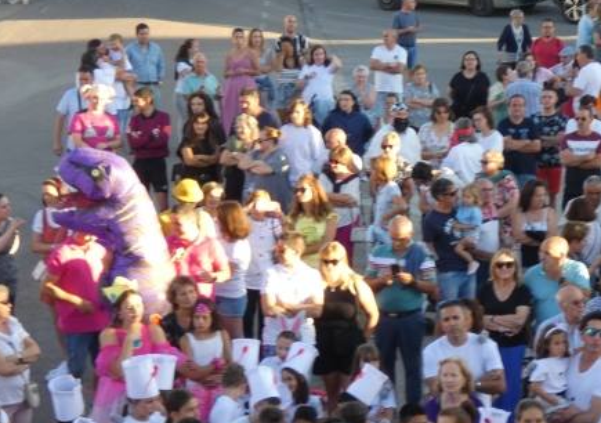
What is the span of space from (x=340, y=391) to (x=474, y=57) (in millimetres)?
8160

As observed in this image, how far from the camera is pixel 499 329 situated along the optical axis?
1174 centimetres

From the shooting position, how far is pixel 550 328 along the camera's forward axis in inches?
431

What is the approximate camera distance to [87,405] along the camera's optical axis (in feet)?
44.1

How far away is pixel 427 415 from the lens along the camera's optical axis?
1007cm

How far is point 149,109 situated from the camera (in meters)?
17.3

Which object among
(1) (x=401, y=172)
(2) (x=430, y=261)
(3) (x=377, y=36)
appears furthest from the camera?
(3) (x=377, y=36)

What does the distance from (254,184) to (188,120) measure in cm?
145

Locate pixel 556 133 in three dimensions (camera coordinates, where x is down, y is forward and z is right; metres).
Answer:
(-0.74, 16.71, 2.43)

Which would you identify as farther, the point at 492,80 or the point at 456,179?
the point at 492,80

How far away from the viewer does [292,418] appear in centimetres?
1025

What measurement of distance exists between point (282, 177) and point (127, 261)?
3.25 m

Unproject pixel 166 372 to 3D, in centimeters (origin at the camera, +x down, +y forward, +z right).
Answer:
(95, 1041, -79)

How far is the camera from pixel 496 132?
16.1 meters

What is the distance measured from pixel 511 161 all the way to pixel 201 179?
2.98 m

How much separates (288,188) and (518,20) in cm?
678

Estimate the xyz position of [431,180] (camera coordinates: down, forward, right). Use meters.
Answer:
(-0.26, 14.58, 1.08)

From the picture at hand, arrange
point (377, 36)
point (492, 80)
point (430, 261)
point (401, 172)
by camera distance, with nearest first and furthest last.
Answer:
1. point (430, 261)
2. point (401, 172)
3. point (492, 80)
4. point (377, 36)

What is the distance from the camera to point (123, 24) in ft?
108

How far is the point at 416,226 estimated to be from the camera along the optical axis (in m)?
16.6

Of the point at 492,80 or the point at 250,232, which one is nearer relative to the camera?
the point at 250,232

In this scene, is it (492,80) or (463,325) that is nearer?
(463,325)

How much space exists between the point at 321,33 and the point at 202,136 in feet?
48.7
